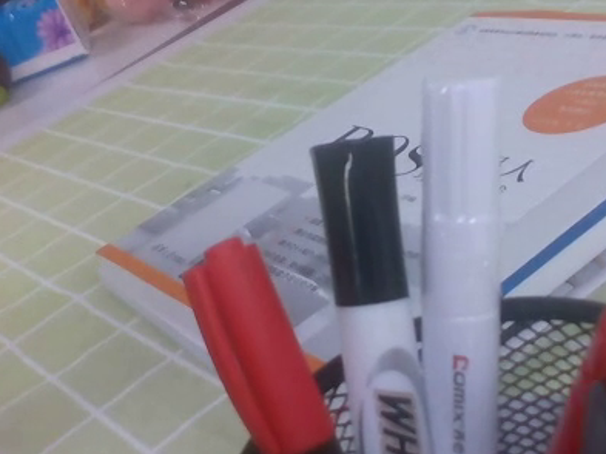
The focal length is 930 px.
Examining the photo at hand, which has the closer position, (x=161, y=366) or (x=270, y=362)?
(x=270, y=362)

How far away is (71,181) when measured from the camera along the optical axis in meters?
0.661

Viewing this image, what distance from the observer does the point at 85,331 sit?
1.514ft

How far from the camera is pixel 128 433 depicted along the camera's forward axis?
37.4cm

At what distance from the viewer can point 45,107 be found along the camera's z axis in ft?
2.970

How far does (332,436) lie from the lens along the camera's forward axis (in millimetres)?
171

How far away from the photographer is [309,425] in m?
0.168

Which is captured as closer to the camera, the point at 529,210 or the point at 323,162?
the point at 323,162

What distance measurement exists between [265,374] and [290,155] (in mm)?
305

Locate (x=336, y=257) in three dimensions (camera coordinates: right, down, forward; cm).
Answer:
(0.6, 0.6, 17.5)

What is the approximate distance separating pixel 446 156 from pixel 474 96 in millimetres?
12

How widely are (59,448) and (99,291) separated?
0.125 meters

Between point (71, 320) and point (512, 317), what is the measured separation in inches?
13.10

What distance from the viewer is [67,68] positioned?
997 millimetres

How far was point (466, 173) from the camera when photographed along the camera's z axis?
0.539 ft

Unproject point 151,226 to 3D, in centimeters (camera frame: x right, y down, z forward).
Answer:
(-7.2, 0.0, 45.0)

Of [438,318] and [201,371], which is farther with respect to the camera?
[201,371]

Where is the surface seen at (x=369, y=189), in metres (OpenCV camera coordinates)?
(0.012, -0.007, 0.173)

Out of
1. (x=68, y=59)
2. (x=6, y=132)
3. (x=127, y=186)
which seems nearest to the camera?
(x=127, y=186)

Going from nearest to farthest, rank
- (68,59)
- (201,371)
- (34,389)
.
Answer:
(201,371), (34,389), (68,59)

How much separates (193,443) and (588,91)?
0.223 m

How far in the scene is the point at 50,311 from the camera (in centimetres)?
49.5

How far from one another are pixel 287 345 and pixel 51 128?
2.190 feet
